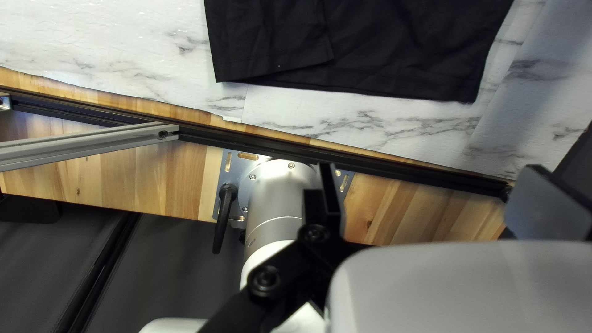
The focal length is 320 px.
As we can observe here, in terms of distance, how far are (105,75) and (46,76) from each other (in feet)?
0.220

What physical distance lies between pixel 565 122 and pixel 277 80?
15.54 inches

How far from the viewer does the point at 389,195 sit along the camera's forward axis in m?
0.494

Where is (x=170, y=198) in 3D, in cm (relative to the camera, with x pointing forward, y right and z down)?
(47.4, -16.9, 4.3)

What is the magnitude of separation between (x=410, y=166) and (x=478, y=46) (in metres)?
0.168

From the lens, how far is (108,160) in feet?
1.439

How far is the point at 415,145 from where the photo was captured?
1.463ft

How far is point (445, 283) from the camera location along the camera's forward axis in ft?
0.228

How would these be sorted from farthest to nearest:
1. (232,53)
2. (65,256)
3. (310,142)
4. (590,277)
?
(65,256)
(310,142)
(232,53)
(590,277)

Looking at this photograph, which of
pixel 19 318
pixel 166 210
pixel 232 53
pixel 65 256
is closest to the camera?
pixel 232 53

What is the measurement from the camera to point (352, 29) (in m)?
0.363

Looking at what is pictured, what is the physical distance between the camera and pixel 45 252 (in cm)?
79.0

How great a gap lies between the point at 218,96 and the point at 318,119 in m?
0.130

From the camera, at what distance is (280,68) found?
0.373 meters

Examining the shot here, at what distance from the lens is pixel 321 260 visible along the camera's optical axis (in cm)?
9.6

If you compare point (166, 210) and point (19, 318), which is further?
point (19, 318)

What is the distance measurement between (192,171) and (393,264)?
410mm

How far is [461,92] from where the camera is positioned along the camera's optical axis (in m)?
0.409

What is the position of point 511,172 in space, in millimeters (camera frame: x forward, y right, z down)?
(477, 331, 6)

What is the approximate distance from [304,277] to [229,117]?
0.336m

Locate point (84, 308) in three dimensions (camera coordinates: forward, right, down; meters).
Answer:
(0.700, -0.436, 0.303)

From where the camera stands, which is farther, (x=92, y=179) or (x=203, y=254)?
(x=203, y=254)

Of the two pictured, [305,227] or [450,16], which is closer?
[305,227]
